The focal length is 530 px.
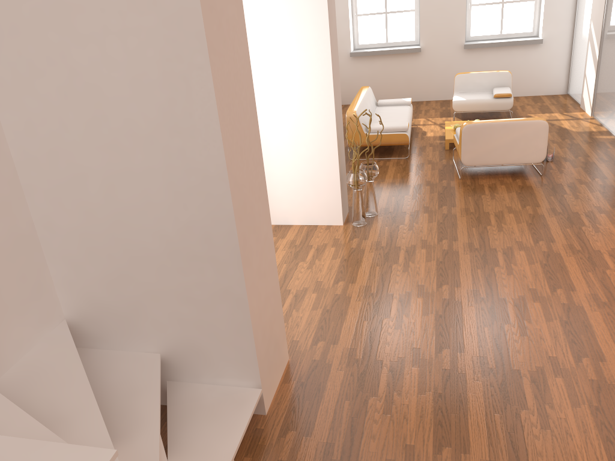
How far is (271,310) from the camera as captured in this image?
305cm

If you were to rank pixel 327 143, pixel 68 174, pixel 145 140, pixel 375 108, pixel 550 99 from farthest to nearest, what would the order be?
pixel 550 99 → pixel 375 108 → pixel 327 143 → pixel 68 174 → pixel 145 140

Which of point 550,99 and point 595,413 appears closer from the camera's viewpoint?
point 595,413

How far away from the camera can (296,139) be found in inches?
197

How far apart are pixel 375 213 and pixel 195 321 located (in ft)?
9.71

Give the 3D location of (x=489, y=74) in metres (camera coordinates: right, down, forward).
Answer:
(3.00, -2.58, 8.77)

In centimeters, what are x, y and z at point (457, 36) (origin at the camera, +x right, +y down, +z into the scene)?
(274, -355, 975)

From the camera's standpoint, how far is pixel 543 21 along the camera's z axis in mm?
9344

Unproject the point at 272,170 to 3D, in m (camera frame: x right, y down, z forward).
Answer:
(-0.34, -0.58, 5.19)

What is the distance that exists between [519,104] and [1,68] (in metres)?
8.70

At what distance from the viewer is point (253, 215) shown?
2729mm

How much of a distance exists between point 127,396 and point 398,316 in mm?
1890

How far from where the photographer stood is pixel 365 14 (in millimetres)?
10265

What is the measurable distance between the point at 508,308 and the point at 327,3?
283 centimetres

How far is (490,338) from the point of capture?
134 inches

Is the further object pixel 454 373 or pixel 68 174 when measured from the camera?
pixel 454 373

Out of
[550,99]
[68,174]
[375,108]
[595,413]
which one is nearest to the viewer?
[68,174]

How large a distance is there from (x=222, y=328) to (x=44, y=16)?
166 cm

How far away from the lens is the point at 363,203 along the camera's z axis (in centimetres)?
514

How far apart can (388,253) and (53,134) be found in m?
2.91

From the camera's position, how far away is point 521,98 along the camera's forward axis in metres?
9.80

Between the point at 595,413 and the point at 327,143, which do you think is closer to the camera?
the point at 595,413

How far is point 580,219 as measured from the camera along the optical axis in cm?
488
